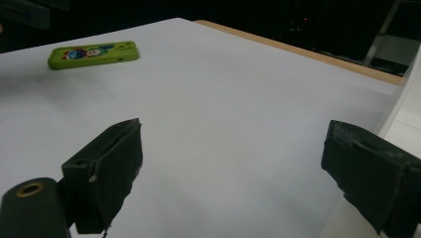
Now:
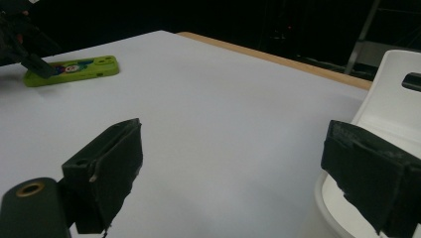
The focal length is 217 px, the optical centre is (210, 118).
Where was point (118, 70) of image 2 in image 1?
[138, 56]
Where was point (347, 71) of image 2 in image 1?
[363, 66]
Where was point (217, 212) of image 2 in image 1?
[241, 196]
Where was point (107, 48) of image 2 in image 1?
[127, 33]
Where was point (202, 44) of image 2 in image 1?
[219, 32]
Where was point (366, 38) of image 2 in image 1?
[388, 31]
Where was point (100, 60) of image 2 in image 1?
[120, 46]
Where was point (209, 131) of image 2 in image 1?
[230, 118]
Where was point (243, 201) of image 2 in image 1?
[267, 187]
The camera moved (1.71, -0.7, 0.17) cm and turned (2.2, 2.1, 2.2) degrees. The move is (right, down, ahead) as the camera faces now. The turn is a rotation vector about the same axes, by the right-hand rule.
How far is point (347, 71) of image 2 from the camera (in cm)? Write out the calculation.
Match in image 1: (363, 66)
Lens distortion: small
With the camera's turn undone = (363, 66) rotated by (-2.2, -2.1, -2.2) degrees = (348, 70)
Parallax in x = 348 − 347 = 1 px, too small to triangulate
Depth ≈ 154.5 cm
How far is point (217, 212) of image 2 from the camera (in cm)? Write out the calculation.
Match in image 1: (241, 196)
Lens distortion: small
With the camera's turn undone = (241, 196) rotated by (-2.2, -2.1, -2.2) degrees = (236, 204)
Parallax in x = 236 − 217 = 19 px
Pixels from centre = 236 − 210 = 26 px
Depth = (focal length × move right − pixels from centre × move ahead) / parallax = (217 × 1.71 − 26 × 0.17) / 19 = (371.07 − 4.42) / 19 = 366.65 / 19 = 19.3 cm
